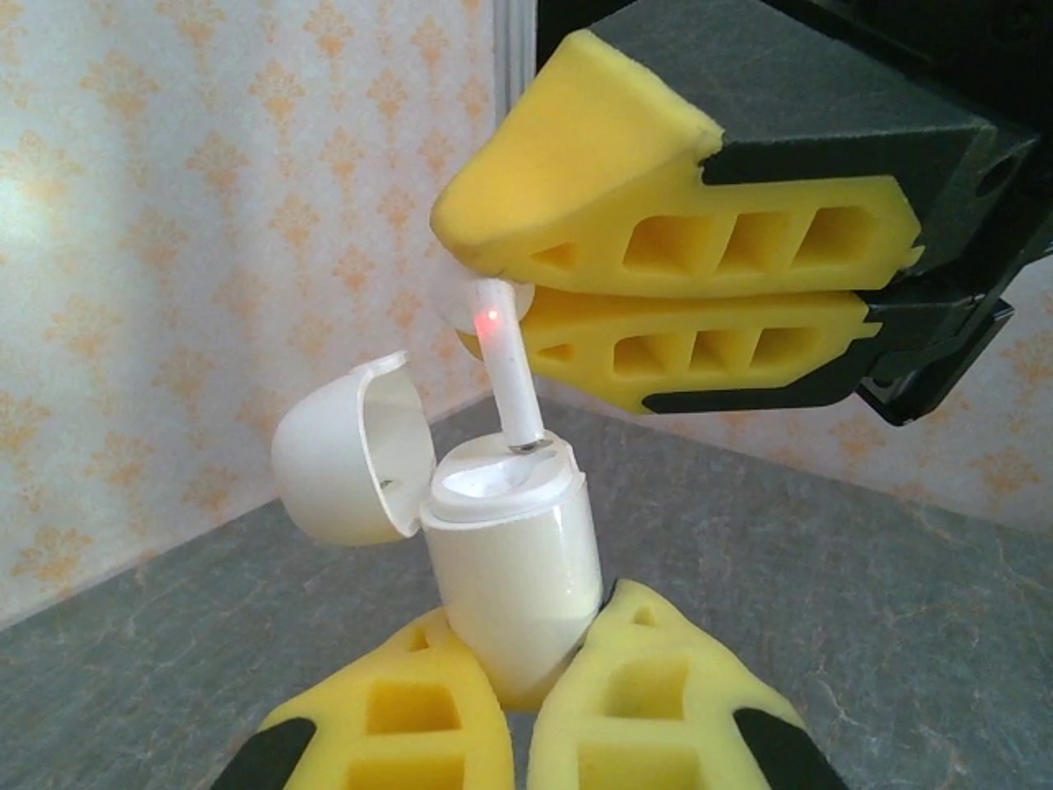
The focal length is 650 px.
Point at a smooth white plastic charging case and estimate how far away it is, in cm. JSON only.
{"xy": [502, 514], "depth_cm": 7.1}
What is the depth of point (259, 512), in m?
0.68
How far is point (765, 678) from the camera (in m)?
0.46
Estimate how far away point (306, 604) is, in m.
0.54
